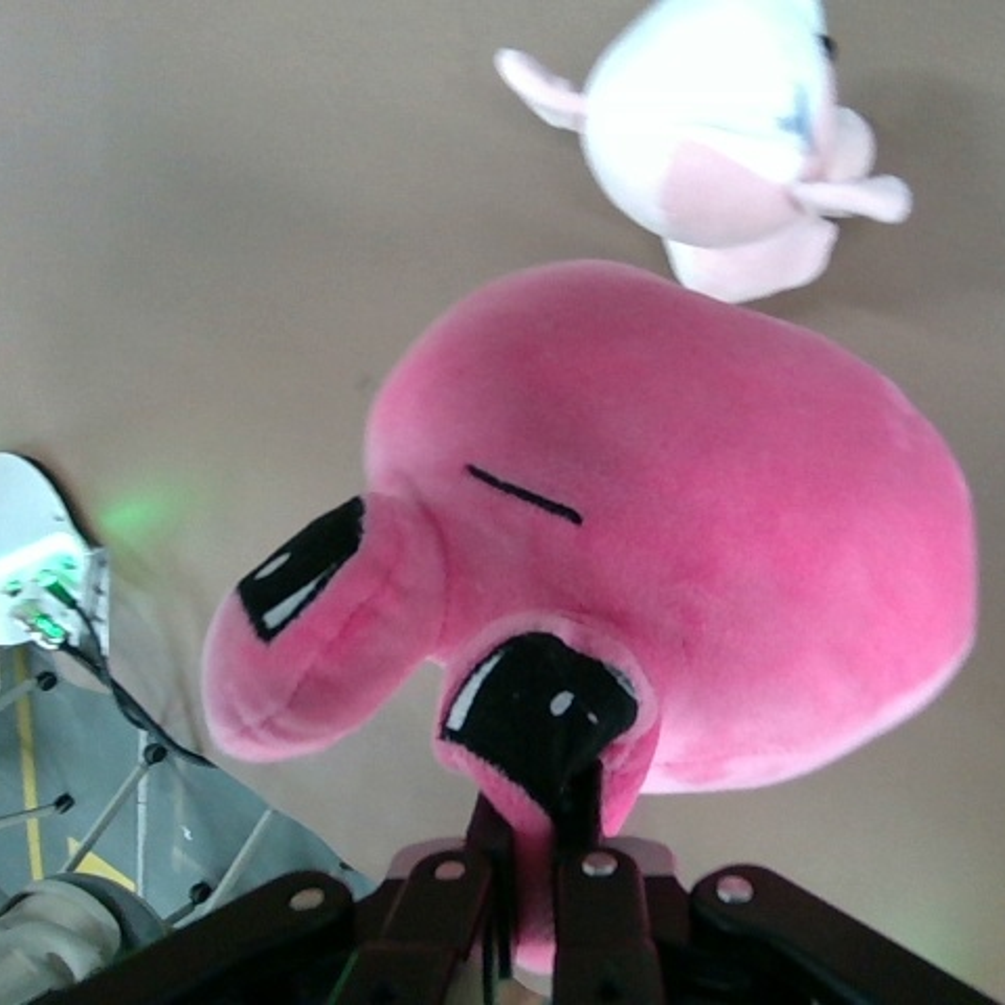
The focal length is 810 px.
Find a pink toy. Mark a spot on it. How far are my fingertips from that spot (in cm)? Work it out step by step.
Where the fingertips would meet: pixel (544, 801), depth ≈ 16.4 cm
Pink toy: pixel (668, 532), depth ≈ 16.3 cm
Forward = object depth - fingertip depth = 16.3 - 16.4 = -0.1 cm
Right of the fingertips ≈ 2.5 cm
Down from the fingertips ≈ -5.4 cm
Distance = √(forward² + right² + down²) = √((-0.1)² + 2.5² + (-5.4)²) = 6.0 cm
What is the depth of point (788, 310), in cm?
47.5
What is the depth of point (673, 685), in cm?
16.0
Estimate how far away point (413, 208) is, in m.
0.556
